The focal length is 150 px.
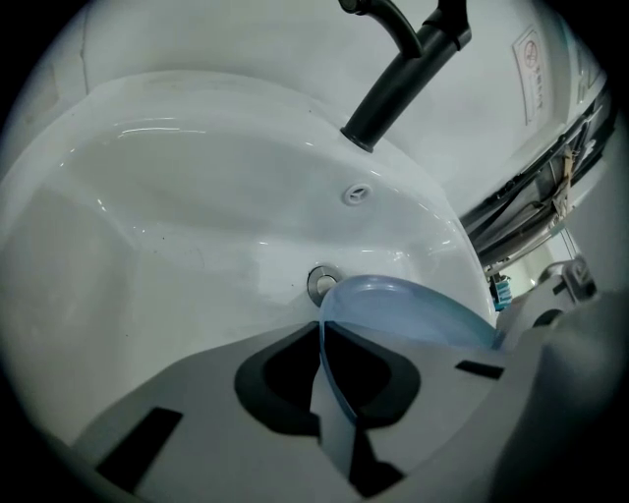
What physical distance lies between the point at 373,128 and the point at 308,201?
111mm

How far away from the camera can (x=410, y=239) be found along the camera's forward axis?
25.5 cm

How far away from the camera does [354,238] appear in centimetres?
21.7

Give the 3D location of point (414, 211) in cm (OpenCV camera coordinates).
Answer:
(15.2, -6.0, 20.0)

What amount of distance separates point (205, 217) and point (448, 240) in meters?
0.41

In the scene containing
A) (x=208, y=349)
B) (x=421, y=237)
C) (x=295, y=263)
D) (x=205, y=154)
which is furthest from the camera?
(x=421, y=237)

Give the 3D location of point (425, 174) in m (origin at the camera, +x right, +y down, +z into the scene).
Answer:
(0.244, -0.170, 0.265)

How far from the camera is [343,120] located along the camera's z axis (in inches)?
6.23

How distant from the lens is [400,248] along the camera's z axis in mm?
275

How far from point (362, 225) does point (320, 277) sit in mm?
91

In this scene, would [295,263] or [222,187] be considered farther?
[295,263]

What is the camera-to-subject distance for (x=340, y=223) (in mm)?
188

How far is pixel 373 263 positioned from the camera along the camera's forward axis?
9.78 inches

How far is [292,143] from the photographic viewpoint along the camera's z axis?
0.10 metres

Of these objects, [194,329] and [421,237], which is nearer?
[194,329]

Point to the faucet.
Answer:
(403, 74)

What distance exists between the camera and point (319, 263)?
201 millimetres

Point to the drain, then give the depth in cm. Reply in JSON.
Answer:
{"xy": [321, 284], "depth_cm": 19.2}

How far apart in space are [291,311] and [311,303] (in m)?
0.03
